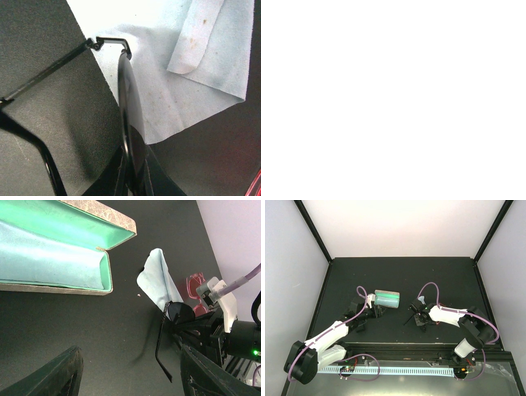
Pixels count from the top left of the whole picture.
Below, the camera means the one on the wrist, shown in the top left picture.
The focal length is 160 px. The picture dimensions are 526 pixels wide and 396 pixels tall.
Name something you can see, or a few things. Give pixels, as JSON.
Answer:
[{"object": "black sunglasses", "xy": [130, 102]}]

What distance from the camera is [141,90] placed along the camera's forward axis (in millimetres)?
90

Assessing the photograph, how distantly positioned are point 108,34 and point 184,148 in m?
0.081

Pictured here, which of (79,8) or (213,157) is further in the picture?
(213,157)

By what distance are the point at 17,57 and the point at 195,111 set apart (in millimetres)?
104

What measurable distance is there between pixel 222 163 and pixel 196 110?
0.138 ft

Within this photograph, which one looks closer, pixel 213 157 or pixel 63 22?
pixel 63 22

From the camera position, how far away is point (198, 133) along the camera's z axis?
9.8 cm

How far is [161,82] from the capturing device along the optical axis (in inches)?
3.56

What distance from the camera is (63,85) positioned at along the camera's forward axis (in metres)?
0.087

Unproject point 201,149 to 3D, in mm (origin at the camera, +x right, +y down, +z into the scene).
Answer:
(46, 32, 101)

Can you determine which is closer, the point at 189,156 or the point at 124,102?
the point at 124,102

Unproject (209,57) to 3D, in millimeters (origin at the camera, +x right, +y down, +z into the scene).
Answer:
(44, -23, 87)

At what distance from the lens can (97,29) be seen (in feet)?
0.270

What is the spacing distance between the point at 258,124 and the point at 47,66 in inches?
5.15

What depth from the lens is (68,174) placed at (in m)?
0.097

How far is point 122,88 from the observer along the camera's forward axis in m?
0.077

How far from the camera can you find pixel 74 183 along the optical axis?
0.323 feet
